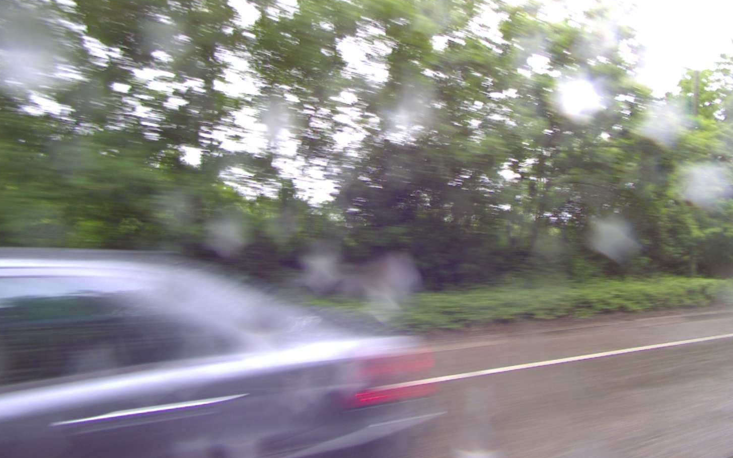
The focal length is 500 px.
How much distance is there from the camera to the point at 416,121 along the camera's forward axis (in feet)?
28.8

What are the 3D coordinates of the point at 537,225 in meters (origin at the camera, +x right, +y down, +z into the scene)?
(4.42, -0.08, 12.77)

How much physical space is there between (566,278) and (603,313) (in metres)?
1.15

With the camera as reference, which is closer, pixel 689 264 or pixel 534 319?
pixel 534 319

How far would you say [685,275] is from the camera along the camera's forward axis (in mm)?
12480

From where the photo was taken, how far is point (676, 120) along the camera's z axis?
8964 mm

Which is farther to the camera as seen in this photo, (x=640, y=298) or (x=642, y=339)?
(x=640, y=298)

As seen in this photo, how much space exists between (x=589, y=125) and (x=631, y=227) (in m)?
3.86

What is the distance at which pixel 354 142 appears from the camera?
12.0 metres

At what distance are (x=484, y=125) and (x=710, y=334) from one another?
16.5 feet

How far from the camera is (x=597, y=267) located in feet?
36.3

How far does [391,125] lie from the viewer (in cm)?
917

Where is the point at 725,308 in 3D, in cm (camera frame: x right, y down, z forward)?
(765, 164, 1045)

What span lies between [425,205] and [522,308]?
8.18 ft

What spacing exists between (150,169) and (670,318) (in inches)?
370

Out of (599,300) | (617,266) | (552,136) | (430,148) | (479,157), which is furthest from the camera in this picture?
(617,266)

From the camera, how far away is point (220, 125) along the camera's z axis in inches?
429

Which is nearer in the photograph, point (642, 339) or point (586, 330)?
point (642, 339)

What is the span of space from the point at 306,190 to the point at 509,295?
424 centimetres

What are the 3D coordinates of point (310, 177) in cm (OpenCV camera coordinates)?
(-112, -99, 999)

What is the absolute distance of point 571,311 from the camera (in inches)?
343

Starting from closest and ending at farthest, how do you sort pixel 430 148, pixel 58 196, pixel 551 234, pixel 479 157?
pixel 58 196, pixel 479 157, pixel 430 148, pixel 551 234

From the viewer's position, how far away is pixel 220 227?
25.1 feet
